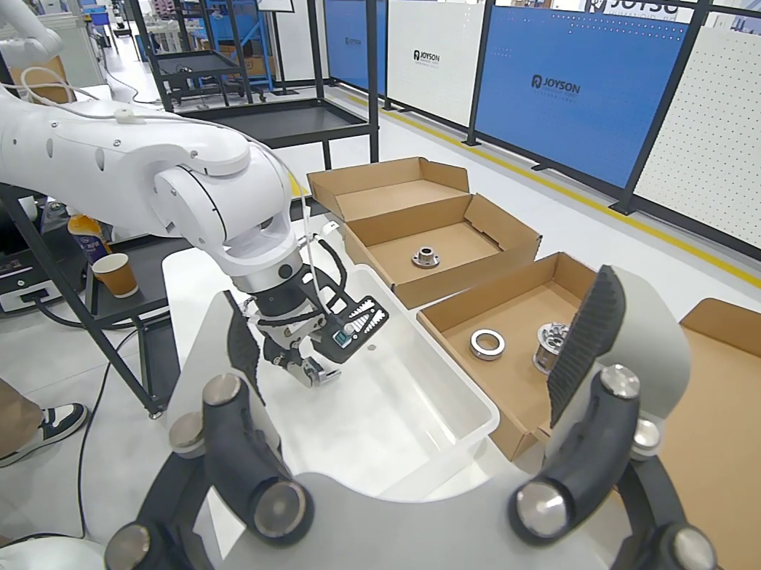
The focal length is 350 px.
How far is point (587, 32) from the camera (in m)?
1.792
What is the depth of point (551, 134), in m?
2.167
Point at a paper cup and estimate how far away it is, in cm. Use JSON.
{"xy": [115, 274], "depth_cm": 76.9}
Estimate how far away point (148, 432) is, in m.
0.869
